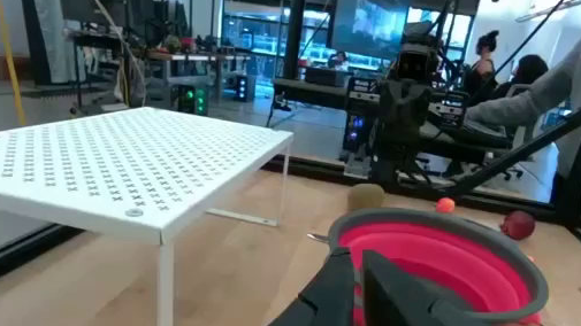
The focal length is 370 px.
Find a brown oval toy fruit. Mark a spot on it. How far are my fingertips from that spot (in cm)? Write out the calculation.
Where the fingertips would meet: at (353, 263), depth: about 11.0 cm
Brown oval toy fruit: at (519, 224), depth: about 61.5 cm
Ahead = object depth - fingertip depth = 61.5 - 11.0 = 50.5 cm
Right of the fingertips: about 32.2 cm
Down from the fingertips: about 2.5 cm
Straight-line distance = sqrt(ahead^2 + right^2 + down^2) = sqrt(50.5^2 + 32.2^2 + 2.5^2) = 59.9 cm
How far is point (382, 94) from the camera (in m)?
0.555
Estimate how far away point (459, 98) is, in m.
0.589
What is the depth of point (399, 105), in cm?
51.8
